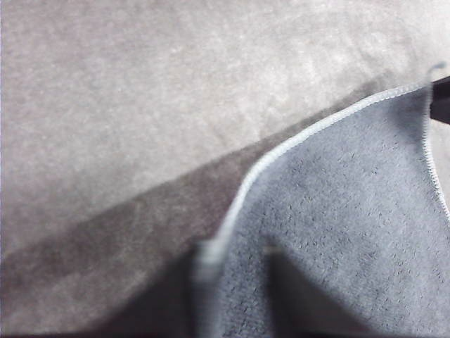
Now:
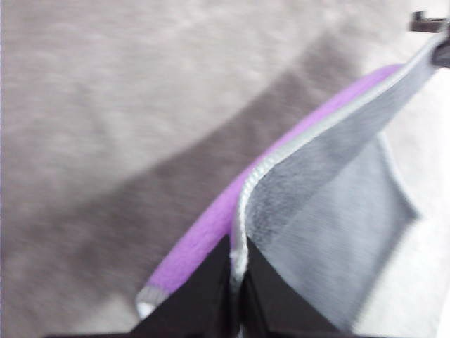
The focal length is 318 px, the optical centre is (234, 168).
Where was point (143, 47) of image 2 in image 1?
[215, 179]
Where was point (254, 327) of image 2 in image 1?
on the gripper
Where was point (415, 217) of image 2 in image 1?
out of view
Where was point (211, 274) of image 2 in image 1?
on the gripper
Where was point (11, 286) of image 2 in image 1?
out of view
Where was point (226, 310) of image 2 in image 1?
on the gripper
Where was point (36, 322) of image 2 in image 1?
out of view
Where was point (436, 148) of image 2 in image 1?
out of view
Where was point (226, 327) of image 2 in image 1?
on the gripper
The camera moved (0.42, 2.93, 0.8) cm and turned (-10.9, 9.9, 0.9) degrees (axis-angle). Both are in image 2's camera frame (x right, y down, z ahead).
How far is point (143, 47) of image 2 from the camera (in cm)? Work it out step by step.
Same point in image 1: (215, 179)
Lens distortion: small
With the camera's turn undone = (215, 179) rotated by (10.9, -9.9, -0.9) degrees = (158, 118)
Shift in y = 118 - 47 = 71 px
Pixels from centre = 118 - 168 = -50 px
Depth = (focal length * move down - pixels from centre * move ahead) / shift = (318 * 2.93 - (-50) * 0.8) / 71 = (931.74 - (-40)) / 71 = 971.74 / 71 = 13.7 cm
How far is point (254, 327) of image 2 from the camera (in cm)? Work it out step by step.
Same point in image 1: it moves with the camera, so can't triangulate
Depth by eye: about 7.8 cm
